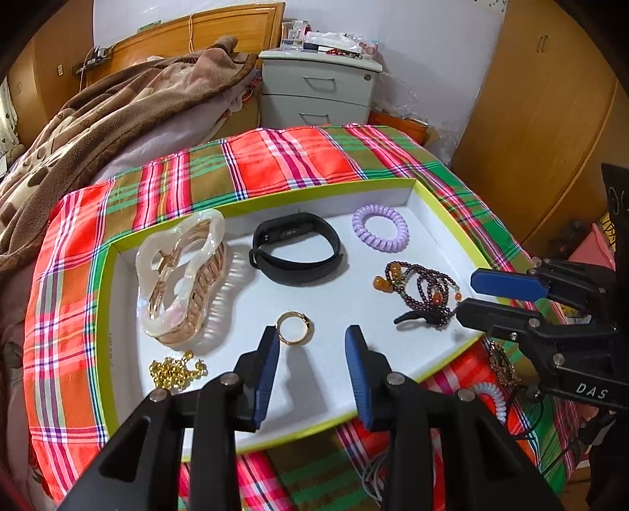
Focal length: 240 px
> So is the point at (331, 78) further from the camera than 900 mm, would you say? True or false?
false
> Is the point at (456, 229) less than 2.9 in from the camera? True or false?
false
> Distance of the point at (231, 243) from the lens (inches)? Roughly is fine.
7 in
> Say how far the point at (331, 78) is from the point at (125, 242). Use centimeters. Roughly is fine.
79 cm
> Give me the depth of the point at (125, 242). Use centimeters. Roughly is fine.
14 cm
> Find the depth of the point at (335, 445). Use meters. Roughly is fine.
0.11 m
